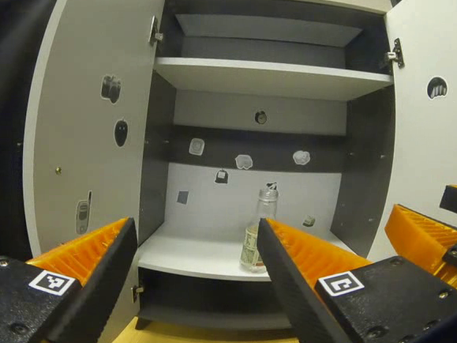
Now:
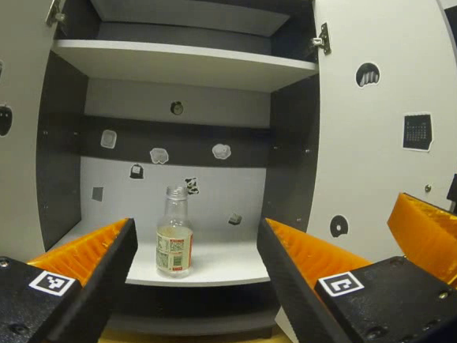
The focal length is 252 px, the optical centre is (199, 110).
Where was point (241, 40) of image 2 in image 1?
[316, 51]
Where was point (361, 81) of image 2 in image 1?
[432, 94]
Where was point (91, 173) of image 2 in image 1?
[178, 178]
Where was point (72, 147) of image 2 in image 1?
[162, 154]
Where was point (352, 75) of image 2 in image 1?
[424, 88]
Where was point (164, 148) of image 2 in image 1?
[249, 155]
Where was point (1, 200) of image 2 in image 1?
[113, 205]
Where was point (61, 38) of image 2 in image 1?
[159, 55]
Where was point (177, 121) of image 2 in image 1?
[261, 129]
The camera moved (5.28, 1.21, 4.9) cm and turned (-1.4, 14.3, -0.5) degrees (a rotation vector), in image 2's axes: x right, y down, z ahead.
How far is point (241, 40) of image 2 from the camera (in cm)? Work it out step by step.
In image 1: (316, 51)
Lens distortion: too large to triangulate
Depth ≈ 66.5 cm
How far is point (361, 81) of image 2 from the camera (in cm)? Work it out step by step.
In image 1: (432, 94)
Lens distortion: too large to triangulate
Depth ≈ 29.1 cm
